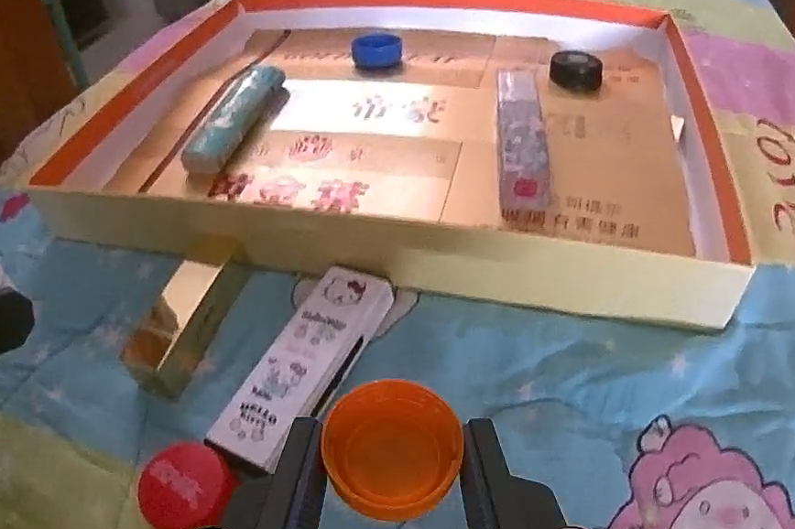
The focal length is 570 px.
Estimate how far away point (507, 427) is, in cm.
16.1
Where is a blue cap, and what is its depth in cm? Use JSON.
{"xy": [374, 51], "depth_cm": 30.3}
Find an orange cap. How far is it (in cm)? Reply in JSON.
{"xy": [389, 439], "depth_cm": 11.4}
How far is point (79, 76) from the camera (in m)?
1.440
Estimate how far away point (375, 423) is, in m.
0.115
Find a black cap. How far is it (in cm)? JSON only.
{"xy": [572, 68], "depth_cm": 27.7}
